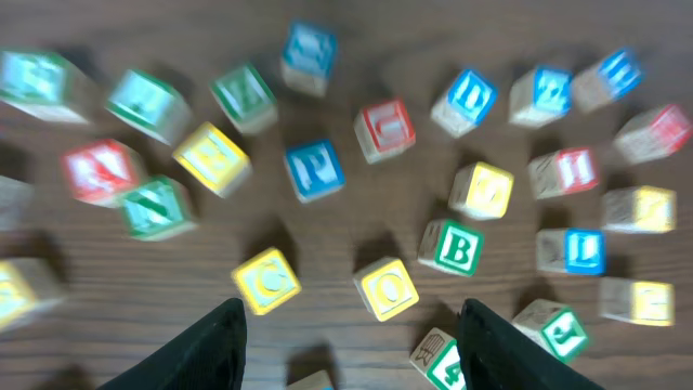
The range from the camera to pixel column 289, row 101 is 25.9 centimeters.
The estimated depth of pixel column 421, row 75 from the camera is 28.3 centimeters.
Measured from the camera, the closer of pixel column 244, row 167 and pixel column 154, row 364 is pixel column 154, row 364.
In the comparison between pixel column 619, row 345 and pixel column 113, row 349, the closer to the camera is pixel column 113, row 349.
Pixel column 140, row 235 is at a depth of 20.2 centimeters.
The distance from pixel column 154, row 364 to pixel column 421, row 75 is 27.1 centimeters.
